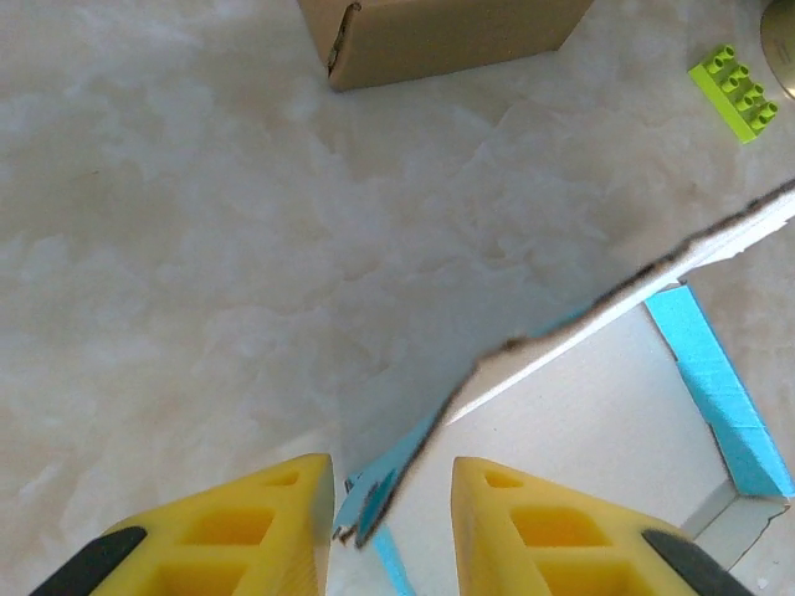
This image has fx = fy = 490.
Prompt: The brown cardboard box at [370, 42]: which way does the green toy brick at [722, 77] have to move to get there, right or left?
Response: Left

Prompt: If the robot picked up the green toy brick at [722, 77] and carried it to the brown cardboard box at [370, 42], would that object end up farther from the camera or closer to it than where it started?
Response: Closer

